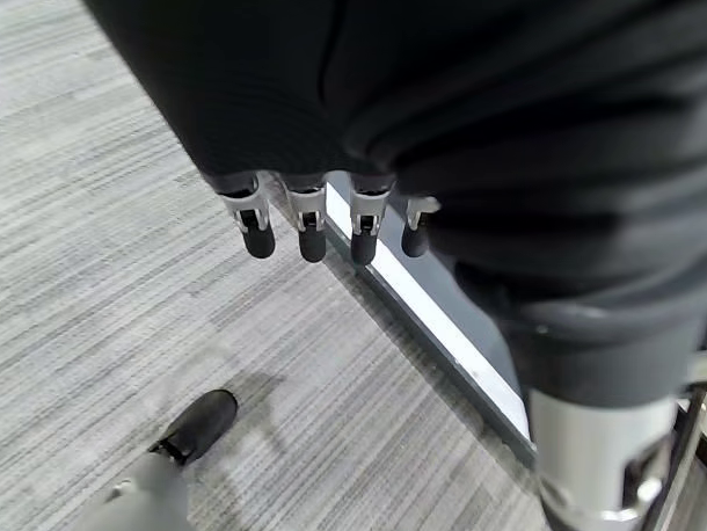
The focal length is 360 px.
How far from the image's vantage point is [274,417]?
57.2cm

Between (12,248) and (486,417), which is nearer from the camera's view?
(12,248)

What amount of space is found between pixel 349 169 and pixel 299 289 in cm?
55.5

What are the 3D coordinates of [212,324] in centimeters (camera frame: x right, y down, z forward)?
(-22.7, 9.5, 58.5)

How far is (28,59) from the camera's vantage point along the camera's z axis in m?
0.623

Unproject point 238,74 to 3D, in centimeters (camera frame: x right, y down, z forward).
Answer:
(-2.1, -3.5, 6.9)

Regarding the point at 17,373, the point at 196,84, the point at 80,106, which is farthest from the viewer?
the point at 80,106

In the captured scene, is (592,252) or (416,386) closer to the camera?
(592,252)

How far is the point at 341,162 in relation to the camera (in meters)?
0.097

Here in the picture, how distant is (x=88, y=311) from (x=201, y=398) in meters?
0.209

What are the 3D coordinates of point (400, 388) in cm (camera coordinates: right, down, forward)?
(8.6, 22.7, 65.0)

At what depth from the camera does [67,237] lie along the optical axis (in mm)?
561

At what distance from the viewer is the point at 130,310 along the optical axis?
1.824ft

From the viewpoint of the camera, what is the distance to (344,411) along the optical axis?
609 mm

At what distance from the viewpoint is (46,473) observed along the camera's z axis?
18.55 inches

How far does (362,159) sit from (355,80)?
29 millimetres

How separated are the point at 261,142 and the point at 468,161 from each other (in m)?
0.050

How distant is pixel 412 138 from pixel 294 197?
11.3 centimetres

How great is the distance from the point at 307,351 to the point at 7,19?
0.760 metres

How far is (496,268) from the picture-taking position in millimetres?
67

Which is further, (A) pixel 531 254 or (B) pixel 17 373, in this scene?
(B) pixel 17 373

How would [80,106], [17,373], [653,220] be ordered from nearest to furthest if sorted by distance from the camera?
[653,220] → [17,373] → [80,106]

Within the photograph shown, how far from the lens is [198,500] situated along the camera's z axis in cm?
51.2
